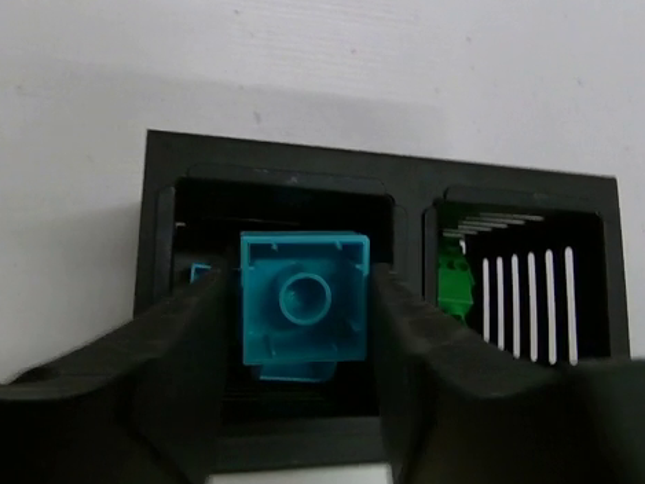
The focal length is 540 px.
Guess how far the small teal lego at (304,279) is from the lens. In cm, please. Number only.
14.6
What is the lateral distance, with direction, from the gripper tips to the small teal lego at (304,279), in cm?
right by 0.2
